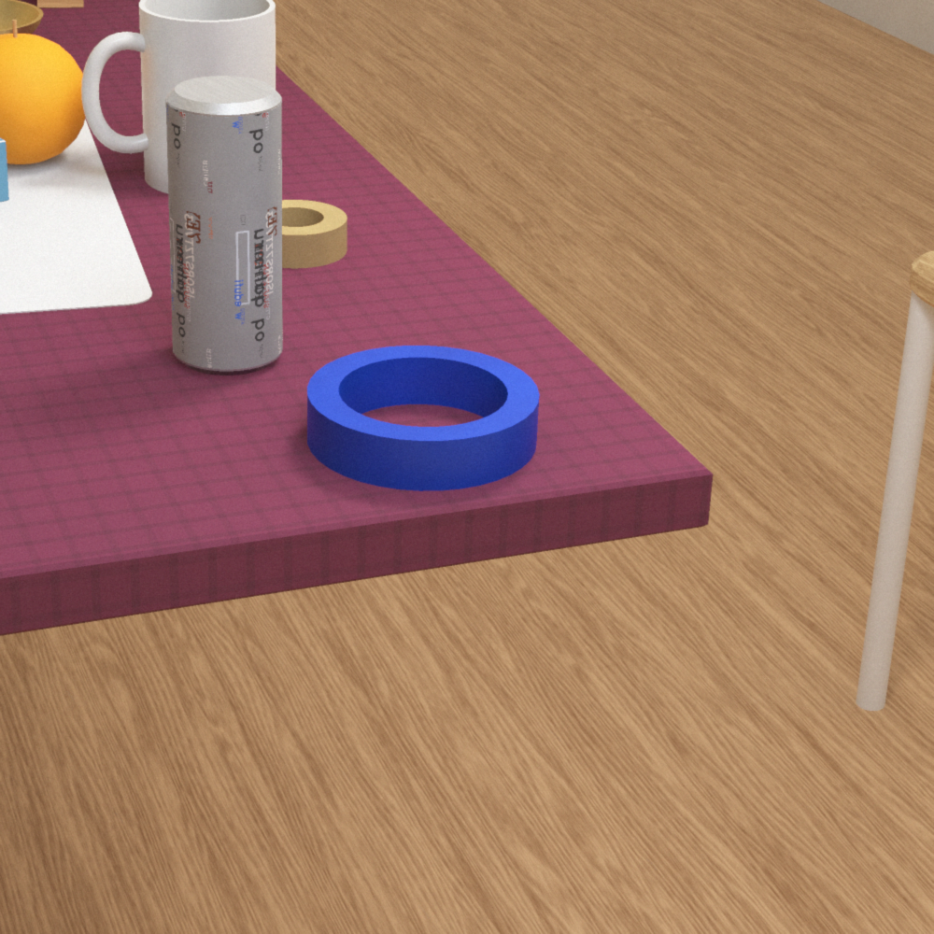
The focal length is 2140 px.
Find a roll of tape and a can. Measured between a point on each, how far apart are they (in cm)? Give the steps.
Roll of tape: pixel (422, 447), depth ≈ 91.3 cm
Can: pixel (225, 223), depth ≈ 98.6 cm
Offset across the image ≈ 13.9 cm
Depth offset = 98.6 − 91.3 = 7.3 cm
Total distance = √(offset across the image² + depth offset²) = √(13.9² + 7.3²) = 15.7 cm
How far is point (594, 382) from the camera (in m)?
1.032
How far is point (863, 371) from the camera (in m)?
2.830
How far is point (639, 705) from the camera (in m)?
2.074
